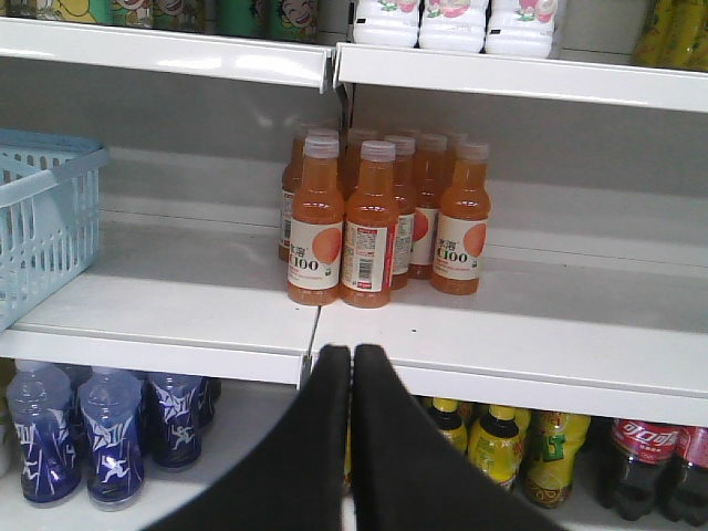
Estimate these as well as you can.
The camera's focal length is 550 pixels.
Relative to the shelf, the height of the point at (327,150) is 187 mm.
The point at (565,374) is 0 mm above the shelf.
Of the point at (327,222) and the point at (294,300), the point at (327,222) is higher.
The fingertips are 238 mm off the shelf.
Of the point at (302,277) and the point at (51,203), the point at (51,203) is higher.
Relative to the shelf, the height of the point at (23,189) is 148 mm.
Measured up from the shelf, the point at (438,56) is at 299 mm.
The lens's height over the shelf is 310 mm.
